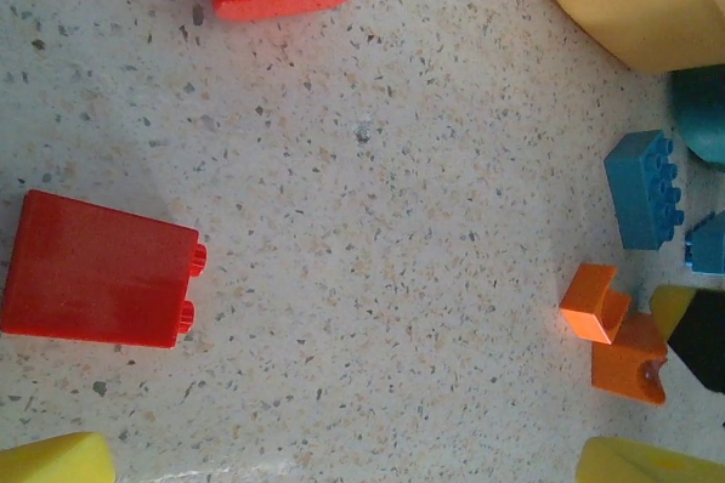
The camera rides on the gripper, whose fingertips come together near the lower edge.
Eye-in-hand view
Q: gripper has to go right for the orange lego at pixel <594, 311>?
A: yes
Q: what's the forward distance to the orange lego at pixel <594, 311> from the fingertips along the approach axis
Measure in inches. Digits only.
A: 5.8
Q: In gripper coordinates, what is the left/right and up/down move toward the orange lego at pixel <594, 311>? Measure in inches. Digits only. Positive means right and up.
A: (5.2, -2.0)
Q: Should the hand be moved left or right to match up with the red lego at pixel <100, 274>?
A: left
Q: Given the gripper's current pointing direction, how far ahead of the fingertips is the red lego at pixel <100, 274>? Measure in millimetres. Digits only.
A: 30
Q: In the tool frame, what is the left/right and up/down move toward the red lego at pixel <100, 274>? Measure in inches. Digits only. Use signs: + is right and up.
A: (-2.2, 1.0)
